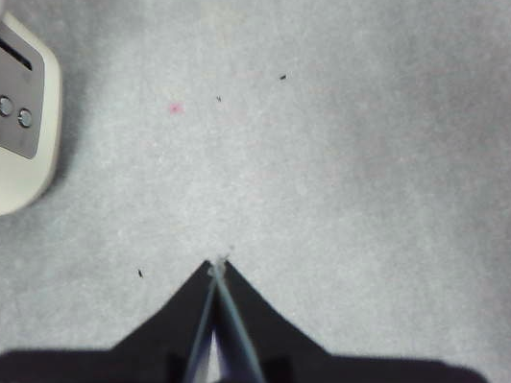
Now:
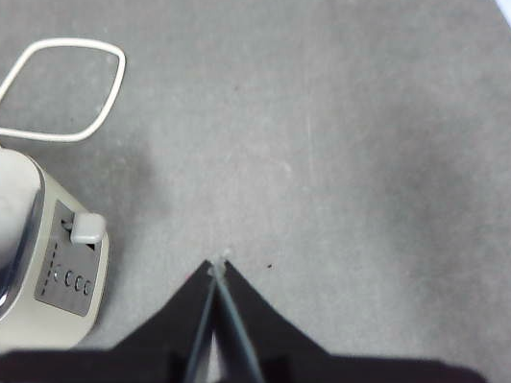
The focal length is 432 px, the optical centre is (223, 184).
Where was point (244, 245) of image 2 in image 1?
[245, 55]
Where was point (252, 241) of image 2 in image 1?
[255, 48]
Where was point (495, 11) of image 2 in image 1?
out of view
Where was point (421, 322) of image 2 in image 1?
[508, 121]
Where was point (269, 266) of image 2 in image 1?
[282, 77]
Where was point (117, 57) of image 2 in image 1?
out of view
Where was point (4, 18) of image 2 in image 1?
out of view
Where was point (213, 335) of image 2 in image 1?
on the gripper
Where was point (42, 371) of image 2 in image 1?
on the gripper
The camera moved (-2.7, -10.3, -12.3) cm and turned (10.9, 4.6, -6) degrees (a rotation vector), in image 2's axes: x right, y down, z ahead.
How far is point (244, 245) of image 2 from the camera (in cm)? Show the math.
Same point in image 1: (245, 55)
Lens distortion: small
Corrected for the turn = (245, 55) rotated by (-10.9, -4.6, 6) degrees = (219, 142)
Parallax in y = 142 − 245 = -103 px
Pixels from centre = 142 − 184 = -42 px
Depth = (focal length × move down − pixels from centre × move ahead) / parallax = (432 × (-10.3) − (-42) × (-12.3)) / (-103) = (-4449.6 − 516.6) / (-103) = -4966.2 / (-103) = 48.2 cm
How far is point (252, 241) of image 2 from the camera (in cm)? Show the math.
Same point in image 1: (255, 48)
Lens distortion: small
Corrected for the turn = (255, 48) rotated by (-10.9, -4.6, 6) degrees = (229, 137)
Parallax in y = 137 − 241 = -104 px
Pixels from centre = 137 − 184 = -47 px
Depth = (focal length × move down − pixels from centre × move ahead) / parallax = (432 × (-10.3) − (-47) × (-12.3)) / (-104) = (-4449.6 − 578.1) / (-104) = -5027.7 / (-104) = 48.3 cm
